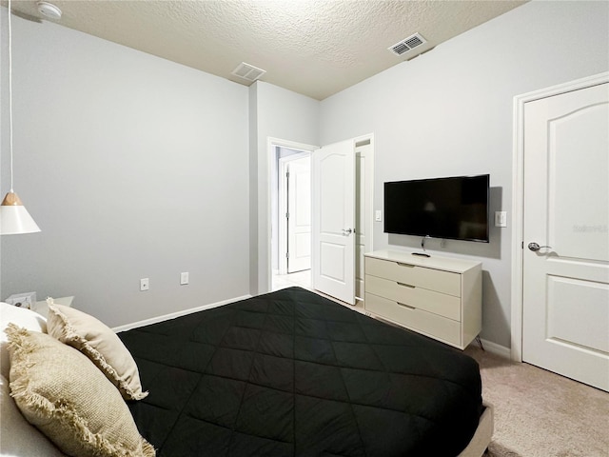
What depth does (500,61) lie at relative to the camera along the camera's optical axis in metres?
2.21

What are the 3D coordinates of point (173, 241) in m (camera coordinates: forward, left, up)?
(2.95, 1.41, -0.14)

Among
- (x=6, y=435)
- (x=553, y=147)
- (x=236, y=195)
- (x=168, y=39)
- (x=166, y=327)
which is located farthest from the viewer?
(x=236, y=195)

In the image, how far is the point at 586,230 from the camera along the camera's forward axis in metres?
1.87

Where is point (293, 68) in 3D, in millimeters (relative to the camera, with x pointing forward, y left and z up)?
(2990, 119, 1750)

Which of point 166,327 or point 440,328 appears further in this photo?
point 440,328

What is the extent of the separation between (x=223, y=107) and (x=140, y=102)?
871 mm

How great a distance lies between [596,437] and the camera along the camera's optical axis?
148 cm

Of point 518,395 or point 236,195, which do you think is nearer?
point 518,395

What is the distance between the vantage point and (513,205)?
2.17 metres

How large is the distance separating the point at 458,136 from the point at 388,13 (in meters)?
1.18

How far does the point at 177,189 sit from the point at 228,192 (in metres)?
0.59

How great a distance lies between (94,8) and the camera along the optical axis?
2.12 metres

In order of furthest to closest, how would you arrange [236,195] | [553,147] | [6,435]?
[236,195] > [553,147] > [6,435]

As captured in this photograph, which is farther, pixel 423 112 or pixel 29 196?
pixel 423 112

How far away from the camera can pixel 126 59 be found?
262 centimetres

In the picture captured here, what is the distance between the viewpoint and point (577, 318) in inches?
75.2

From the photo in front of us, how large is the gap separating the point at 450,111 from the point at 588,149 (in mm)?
1043

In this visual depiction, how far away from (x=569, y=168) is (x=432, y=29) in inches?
61.8

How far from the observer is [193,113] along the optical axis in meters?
3.03

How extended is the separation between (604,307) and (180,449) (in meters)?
2.55

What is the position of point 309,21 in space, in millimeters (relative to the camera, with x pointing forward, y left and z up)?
(2248, -43, 1698)

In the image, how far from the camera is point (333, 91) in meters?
3.61
